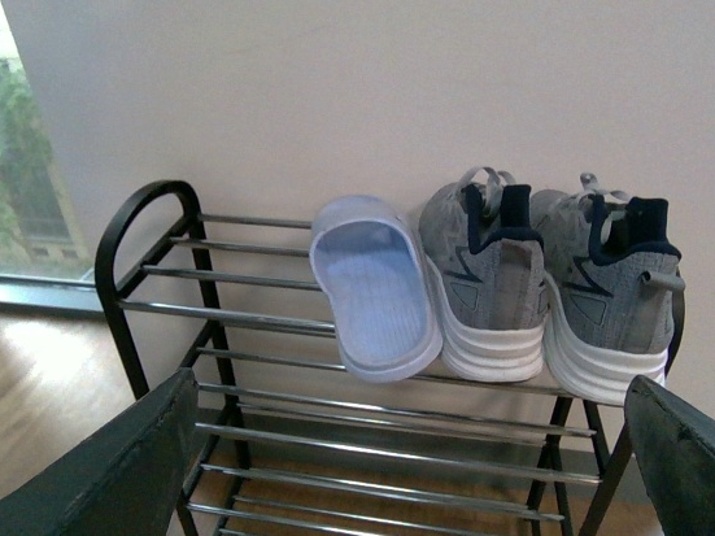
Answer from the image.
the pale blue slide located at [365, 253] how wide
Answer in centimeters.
8.4 centimeters wide.
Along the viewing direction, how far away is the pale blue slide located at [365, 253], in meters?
About 0.500 meters.
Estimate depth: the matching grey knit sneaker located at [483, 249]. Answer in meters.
0.352 meters.
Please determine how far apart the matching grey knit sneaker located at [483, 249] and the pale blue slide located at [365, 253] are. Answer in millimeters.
It comes to 169 millimeters.
